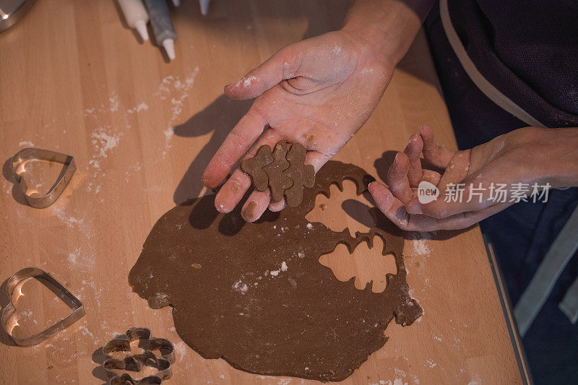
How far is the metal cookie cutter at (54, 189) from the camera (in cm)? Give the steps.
Edge pixels: (11, 170), (76, 170)
Actual span across the line of sight ~ 5.9 cm
Span in the image = 76 - 11 = 65 px
Focal length ~ 720 px
Depth = focal length * actual span / span in the image = 720 * 5.9 / 65 = 65.4 cm
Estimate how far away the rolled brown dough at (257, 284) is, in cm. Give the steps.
Edge pixels: (128, 275), (406, 275)
Actual span across the line of sight ~ 23.9 cm
Span in the image = 406 - 128 = 278 px
Depth = focal length * actual span / span in the image = 720 * 23.9 / 278 = 61.9 cm
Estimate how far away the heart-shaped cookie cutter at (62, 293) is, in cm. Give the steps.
Edge pixels: (4, 333), (69, 290)
Actual span across the line of sight ~ 6.5 cm
Span in the image = sqrt((69 - 4)**2 + (333 - 290)**2) = 78 px
Depth = focal length * actual span / span in the image = 720 * 6.5 / 78 = 60.0 cm
